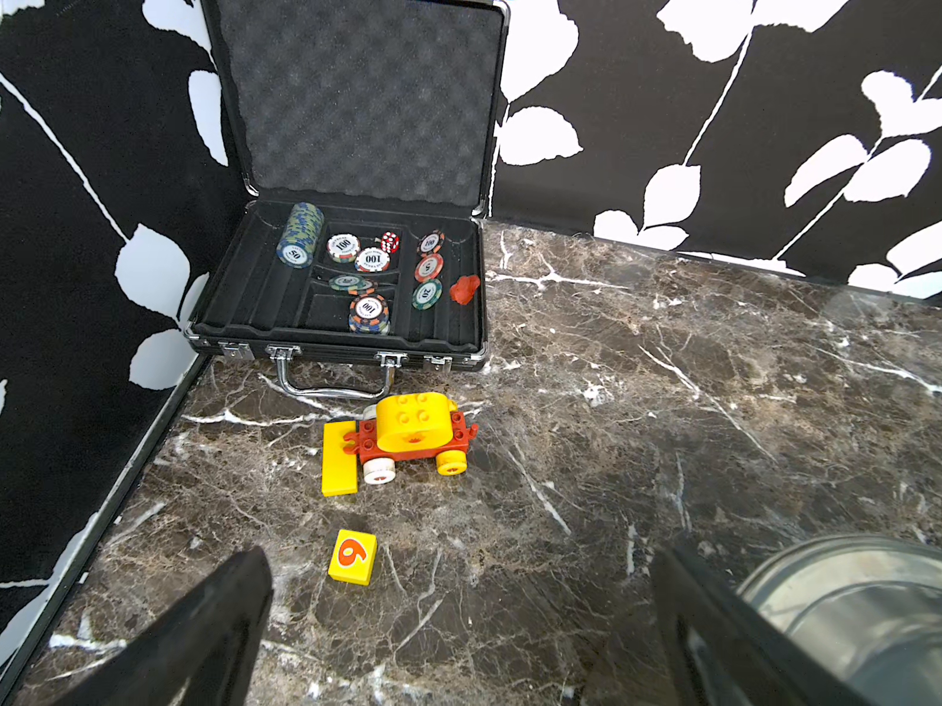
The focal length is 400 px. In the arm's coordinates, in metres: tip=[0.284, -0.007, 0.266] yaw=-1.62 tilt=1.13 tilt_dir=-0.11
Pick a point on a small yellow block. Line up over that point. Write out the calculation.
Small yellow block: at (356, 545)
Where the gripper would land: (422, 636)
Offset right in the picture ≈ -0.053 m
Offset up in the picture ≈ 0.050 m
Picture right, in the arm's axes = (cos(yaw), sin(yaw)) = (cos(-1.62), sin(-1.62)) = (-0.049, -0.999)
Picture up, in the arm's axes = (-sin(yaw), cos(yaw)) = (0.999, -0.049)
Move = offset right × picture right + offset up × picture up = -0.053 × (-0.049, -0.999) + 0.050 × (0.999, -0.049) = (0.053, 0.050) m
Goal = tip + move = (0.284, -0.007) + (0.053, 0.050) = (0.337, 0.043) m
Length of the move = √(0.053² + 0.050²) = 0.073 m
Lined up before moving (within 0.02 m)? 0.073 ≥ 0.02, so no
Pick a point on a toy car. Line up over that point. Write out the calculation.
Toy car: at (407, 428)
Where the gripper would land: (422, 636)
Offset right in the picture ≈ -0.020 m
Offset up in the picture ≈ 0.123 m
Picture right, in the arm's axes = (cos(yaw), sin(yaw)) = (cos(-1.62), sin(-1.62)) = (-0.049, -0.999)
Picture up, in the arm's axes = (-sin(yaw), cos(yaw)) = (0.999, -0.049)
Move = offset right × picture right + offset up × picture up = -0.020 × (-0.049, -0.999) + 0.123 × (0.999, -0.049) = (0.124, 0.014) m
Goal = tip + move = (0.284, -0.007) + (0.124, 0.014) = (0.408, 0.007) m
Length of the move = √(0.124² + 0.014²) = 0.125 m
Lined up before moving (within 0.02 m)? 0.125 ≥ 0.02, so no
